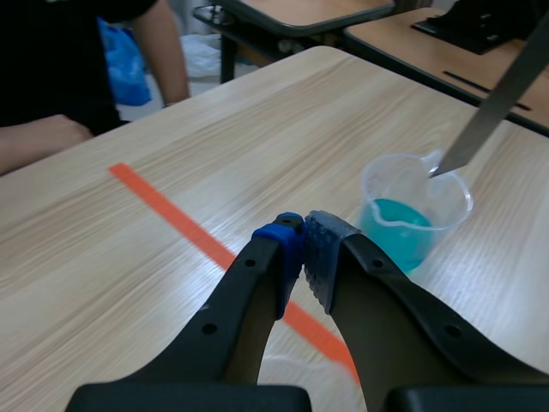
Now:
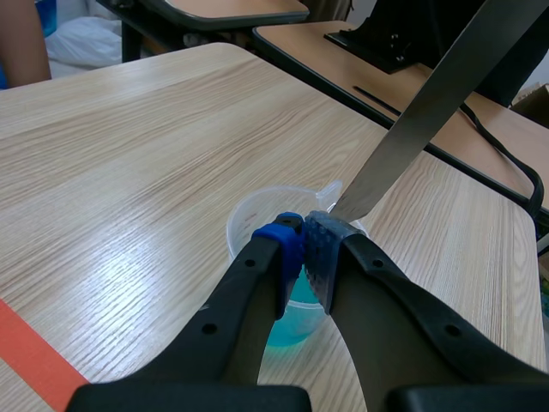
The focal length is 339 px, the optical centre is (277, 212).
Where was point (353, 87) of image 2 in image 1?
[443, 72]
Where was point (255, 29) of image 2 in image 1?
[346, 29]
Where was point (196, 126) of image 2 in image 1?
[311, 118]
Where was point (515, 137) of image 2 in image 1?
out of view
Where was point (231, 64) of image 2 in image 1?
[330, 65]
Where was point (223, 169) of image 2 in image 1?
[336, 150]
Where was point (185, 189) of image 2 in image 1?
[310, 165]
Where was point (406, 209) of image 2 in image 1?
[500, 178]
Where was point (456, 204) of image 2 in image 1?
out of view
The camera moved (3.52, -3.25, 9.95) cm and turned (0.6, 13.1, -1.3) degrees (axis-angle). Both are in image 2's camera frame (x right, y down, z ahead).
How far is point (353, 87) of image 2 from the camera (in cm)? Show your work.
Match in image 1: (443, 72)
Lens distortion: small
Without the rotation = (443, 72) rotated by (-0.6, -13.1, 1.3) degrees = (357, 90)
Disparity in x = 357 - 353 = 4 px, too small to triangulate
Depth by eye ~ 66.0 cm
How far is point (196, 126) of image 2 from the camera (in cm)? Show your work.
Match in image 1: (311, 118)
Lens distortion: small
Without the rotation = (311, 118) rotated by (-0.6, -13.1, 1.3) degrees = (235, 121)
Disparity in x = 235 - 196 = 39 px
Pixels from centre = 235 - 277 = -42 px
Depth = (focal length * move right - pixels from centre * move ahead) / disparity = (339 * 3.52 - (-42) * 9.95) / 39 = (1193.28 - (-417.9)) / 39 = 1611.18 / 39 = 41.3 cm
